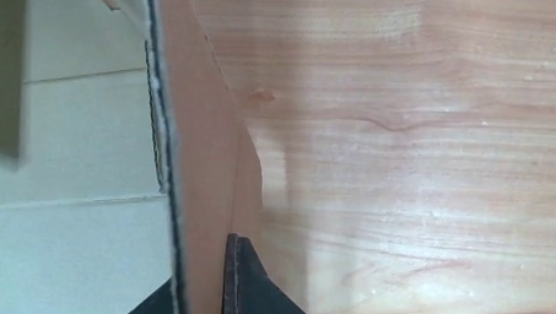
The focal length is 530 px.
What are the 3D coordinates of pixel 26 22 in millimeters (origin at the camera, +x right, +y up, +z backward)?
(-122, 65, -247)

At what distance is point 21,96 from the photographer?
0.250m

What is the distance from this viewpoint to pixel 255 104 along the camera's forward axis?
0.812 feet

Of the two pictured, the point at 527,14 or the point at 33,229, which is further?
the point at 33,229

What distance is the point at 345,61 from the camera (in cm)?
24.3

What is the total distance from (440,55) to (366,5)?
0.127 feet

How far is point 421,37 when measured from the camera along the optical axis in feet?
0.787

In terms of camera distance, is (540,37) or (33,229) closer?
(540,37)

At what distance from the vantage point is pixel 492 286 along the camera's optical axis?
24.8 cm

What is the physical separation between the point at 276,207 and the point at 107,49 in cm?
11.1

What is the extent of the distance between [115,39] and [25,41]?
46 mm

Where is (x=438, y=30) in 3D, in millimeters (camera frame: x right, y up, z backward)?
(68, 54, -239)

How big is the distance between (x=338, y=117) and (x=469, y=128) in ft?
0.187

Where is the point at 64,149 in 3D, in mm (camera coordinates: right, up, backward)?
(-106, 4, -252)

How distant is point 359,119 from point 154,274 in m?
0.124

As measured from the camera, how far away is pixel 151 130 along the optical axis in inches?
9.83

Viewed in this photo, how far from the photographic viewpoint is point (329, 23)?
242mm

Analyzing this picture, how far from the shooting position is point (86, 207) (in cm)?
25.5

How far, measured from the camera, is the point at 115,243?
256mm

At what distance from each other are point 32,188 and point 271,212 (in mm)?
122
